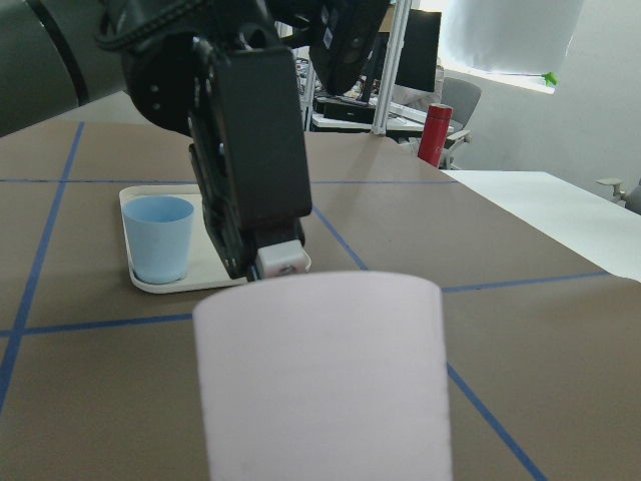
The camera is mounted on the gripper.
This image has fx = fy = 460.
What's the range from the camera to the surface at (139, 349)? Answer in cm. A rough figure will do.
44 cm.

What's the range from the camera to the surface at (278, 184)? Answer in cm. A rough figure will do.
19 cm.

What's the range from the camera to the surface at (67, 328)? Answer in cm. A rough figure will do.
45 cm.

